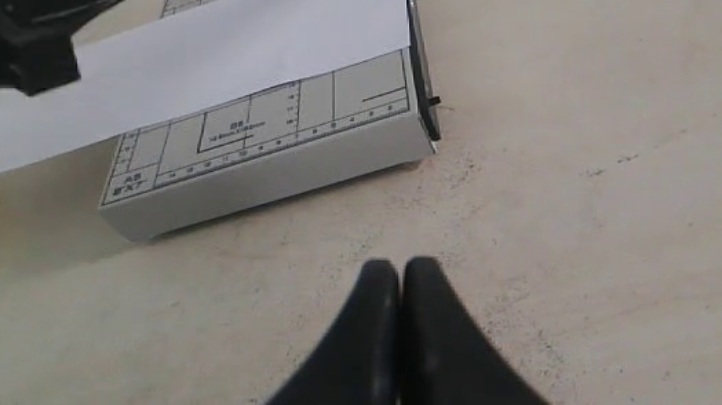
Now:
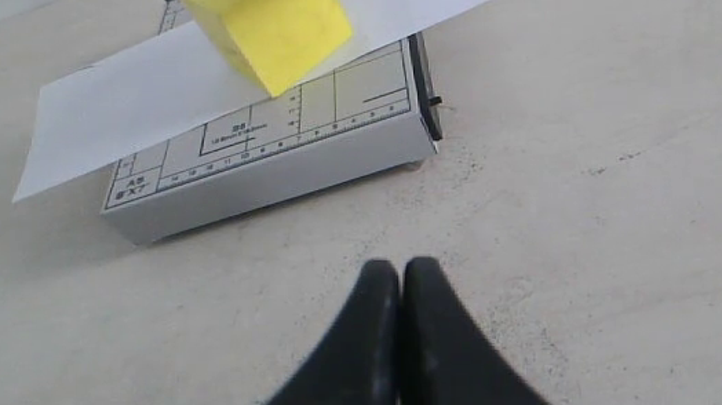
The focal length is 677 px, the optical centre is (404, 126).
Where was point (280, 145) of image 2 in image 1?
[278, 143]
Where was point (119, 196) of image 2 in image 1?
[116, 192]
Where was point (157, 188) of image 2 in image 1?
[154, 184]
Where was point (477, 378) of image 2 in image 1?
on the gripper
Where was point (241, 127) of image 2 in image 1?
[239, 125]
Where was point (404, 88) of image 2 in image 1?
[403, 88]
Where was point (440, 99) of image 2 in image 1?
[439, 99]
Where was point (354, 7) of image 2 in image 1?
[354, 6]
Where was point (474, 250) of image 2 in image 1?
[472, 250]
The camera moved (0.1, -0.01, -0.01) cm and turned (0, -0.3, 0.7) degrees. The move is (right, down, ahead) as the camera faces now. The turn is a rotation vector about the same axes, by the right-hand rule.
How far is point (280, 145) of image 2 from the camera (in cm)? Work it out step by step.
Match in image 1: (278, 143)
Lens distortion: small
Without the rotation = (278, 143) rotated by (0, 0.3, -0.7) degrees = (282, 144)
Parallax in x = 282 - 280 = 2 px, too small to triangulate
Depth ≈ 34.9 cm
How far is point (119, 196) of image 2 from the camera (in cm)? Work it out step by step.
Match in image 1: (116, 192)
Lens distortion: small
Without the rotation = (116, 192) rotated by (0, 0.3, -0.7) degrees = (121, 195)
Parallax in x = 121 - 119 = 2 px, too small to triangulate
Depth ≈ 36.8 cm
